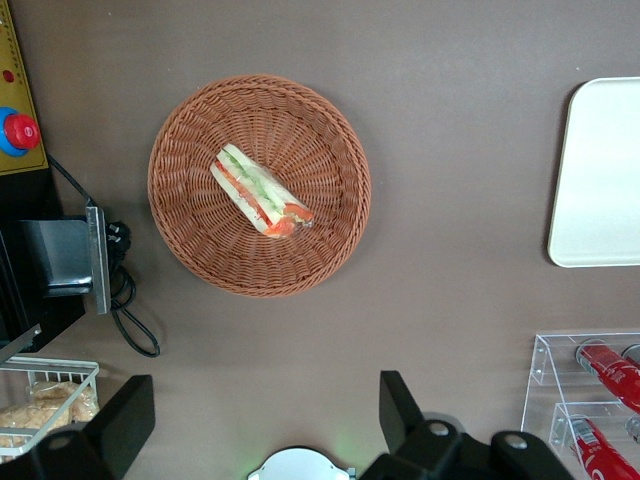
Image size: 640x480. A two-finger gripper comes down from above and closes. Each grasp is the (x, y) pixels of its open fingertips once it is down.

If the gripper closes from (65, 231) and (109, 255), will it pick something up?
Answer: No

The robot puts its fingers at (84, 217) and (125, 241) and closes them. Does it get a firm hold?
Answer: Yes

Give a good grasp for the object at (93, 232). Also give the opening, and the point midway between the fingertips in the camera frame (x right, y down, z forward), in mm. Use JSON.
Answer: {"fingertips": [[87, 251], [129, 276]], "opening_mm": 67, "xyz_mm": [-308, 27, 555]}

